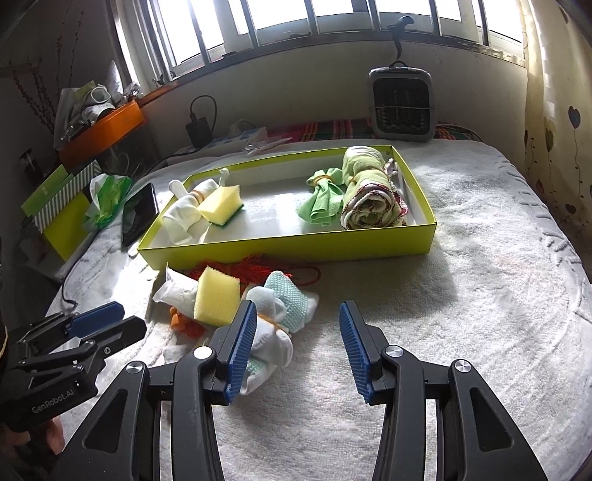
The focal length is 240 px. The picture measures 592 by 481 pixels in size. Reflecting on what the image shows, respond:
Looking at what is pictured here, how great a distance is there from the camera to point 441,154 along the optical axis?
0.283 metres

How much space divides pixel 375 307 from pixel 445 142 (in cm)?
32.9

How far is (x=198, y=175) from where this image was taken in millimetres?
310

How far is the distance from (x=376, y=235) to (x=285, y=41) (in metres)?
0.504

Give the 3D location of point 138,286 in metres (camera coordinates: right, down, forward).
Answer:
(-0.180, 0.051, 0.225)

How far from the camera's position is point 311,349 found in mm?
145

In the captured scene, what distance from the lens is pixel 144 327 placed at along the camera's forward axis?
5.50 inches

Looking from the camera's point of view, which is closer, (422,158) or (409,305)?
(409,305)

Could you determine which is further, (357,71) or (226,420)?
(357,71)

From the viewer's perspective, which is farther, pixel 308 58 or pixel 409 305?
pixel 308 58

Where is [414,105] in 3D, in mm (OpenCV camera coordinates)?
(191, -219, 307)

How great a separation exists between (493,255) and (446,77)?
0.458m

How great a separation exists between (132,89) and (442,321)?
78.7cm

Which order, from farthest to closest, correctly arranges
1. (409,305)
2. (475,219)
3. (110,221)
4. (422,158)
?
(110,221)
(422,158)
(475,219)
(409,305)

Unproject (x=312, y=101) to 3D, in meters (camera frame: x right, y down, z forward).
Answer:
(0.039, -0.324, 0.485)

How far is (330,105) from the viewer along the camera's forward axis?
0.484 meters

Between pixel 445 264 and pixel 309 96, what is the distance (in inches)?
18.83

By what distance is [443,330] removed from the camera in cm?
13.0

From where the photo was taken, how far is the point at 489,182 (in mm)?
222

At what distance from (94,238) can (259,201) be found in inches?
14.78

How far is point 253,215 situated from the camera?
0.255m

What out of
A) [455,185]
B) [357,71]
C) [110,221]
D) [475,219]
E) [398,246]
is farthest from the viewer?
[357,71]

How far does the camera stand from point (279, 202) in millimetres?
264
